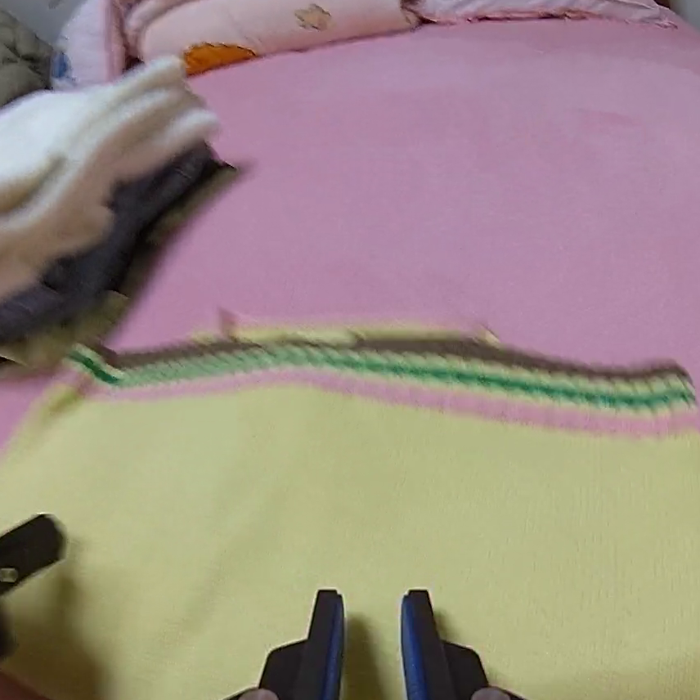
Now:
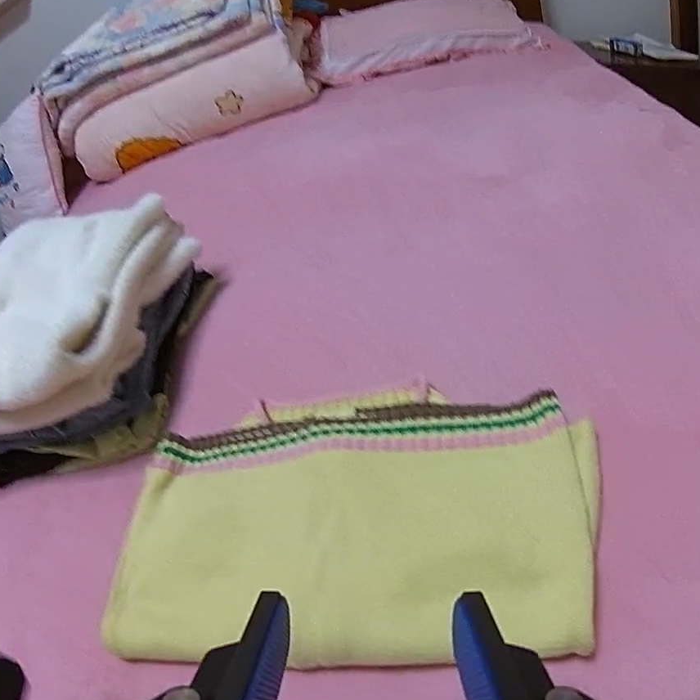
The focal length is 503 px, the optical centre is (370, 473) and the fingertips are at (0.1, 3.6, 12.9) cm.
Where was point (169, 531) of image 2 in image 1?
[50, 470]
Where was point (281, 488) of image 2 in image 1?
[220, 431]
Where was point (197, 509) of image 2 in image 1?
[96, 444]
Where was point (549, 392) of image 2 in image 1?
[680, 371]
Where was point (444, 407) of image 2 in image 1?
[500, 352]
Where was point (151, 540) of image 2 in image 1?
[23, 477]
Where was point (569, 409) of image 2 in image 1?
out of view
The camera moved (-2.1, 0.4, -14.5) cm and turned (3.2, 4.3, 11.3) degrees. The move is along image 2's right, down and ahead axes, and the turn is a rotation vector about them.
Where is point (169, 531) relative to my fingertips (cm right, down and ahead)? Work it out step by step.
Same point in image 1: (50, 470)
Lens distortion: too large to triangulate
Depth by eye ≈ 34.0 cm
Right of the camera ≈ -14.5 cm
Down from the camera ≈ 4.2 cm
Offset = (right, down, depth) - fingertips = (-14.5, 4.2, 34.0) - (0.1, 3.6, 12.9) = (-14.6, 0.6, 21.1) cm
Between the fingers? no
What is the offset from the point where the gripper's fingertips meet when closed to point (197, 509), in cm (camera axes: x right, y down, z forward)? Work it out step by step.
Same point in image 1: (96, 444)
Lens distortion: too large to triangulate
Depth by eye ≈ 34.7 cm
Right of the camera ≈ -12.5 cm
Down from the camera ≈ 2.6 cm
Offset = (right, down, depth) - fingertips = (-12.5, 2.6, 34.7) - (0.1, 3.6, 12.9) = (-12.6, -1.0, 21.8) cm
Between the fingers? no
